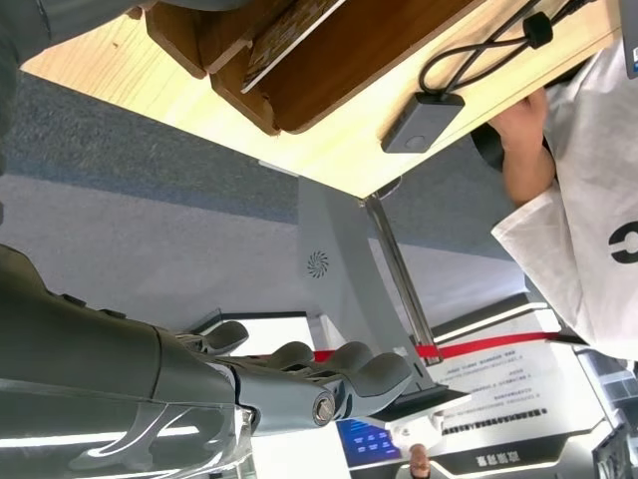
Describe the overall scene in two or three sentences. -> The view appears upside down or tilted, with a light wooden tabletop at the top holding a brown container and a dark box with a black cable. A dark robotic hand extends in from the left, and a person in a white shirt is at the right. Grey flooring, a red strap and lit display panels are visible beyond the table.
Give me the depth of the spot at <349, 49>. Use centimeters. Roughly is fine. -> 15 cm
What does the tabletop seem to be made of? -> It seems to be made of light-coloured wood or a wood-look board.
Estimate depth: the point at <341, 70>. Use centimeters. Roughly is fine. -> 15 cm
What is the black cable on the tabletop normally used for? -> Carrying power or data
